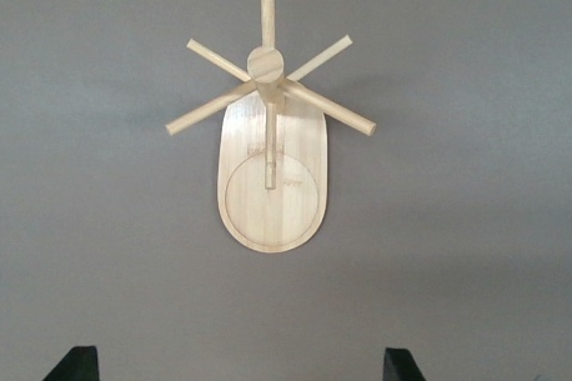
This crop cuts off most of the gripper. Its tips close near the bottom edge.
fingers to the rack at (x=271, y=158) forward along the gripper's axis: 41.5 centimeters
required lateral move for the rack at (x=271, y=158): right
